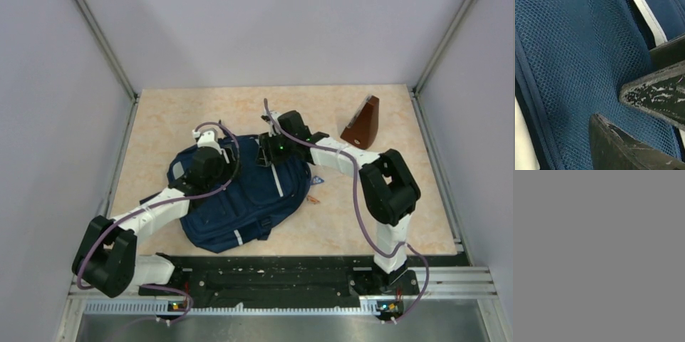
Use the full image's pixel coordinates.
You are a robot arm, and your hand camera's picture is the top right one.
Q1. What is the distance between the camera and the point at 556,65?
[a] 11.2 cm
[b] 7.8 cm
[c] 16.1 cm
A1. [c]

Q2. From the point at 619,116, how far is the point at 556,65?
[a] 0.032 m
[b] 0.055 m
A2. [b]

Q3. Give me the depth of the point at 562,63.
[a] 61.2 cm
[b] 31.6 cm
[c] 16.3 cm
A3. [c]

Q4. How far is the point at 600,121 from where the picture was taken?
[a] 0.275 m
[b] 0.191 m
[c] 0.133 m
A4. [c]

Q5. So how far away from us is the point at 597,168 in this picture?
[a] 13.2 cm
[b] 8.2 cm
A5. [a]

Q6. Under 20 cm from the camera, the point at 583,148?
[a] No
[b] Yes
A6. [b]

